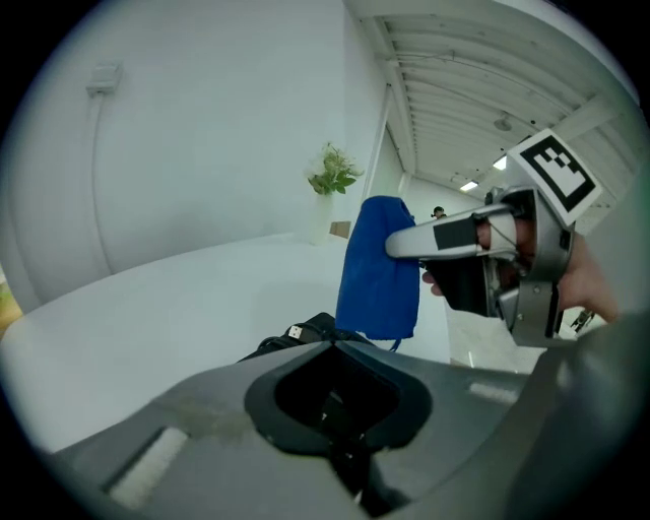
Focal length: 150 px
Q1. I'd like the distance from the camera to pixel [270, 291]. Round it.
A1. approximately 10 inches

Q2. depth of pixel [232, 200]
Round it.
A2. approximately 20 inches

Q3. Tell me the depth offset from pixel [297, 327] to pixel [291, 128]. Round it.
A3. approximately 16 inches

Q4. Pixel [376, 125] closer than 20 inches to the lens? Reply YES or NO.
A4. NO

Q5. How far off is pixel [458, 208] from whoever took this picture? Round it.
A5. approximately 139 inches

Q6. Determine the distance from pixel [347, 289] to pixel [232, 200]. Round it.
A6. approximately 23 inches

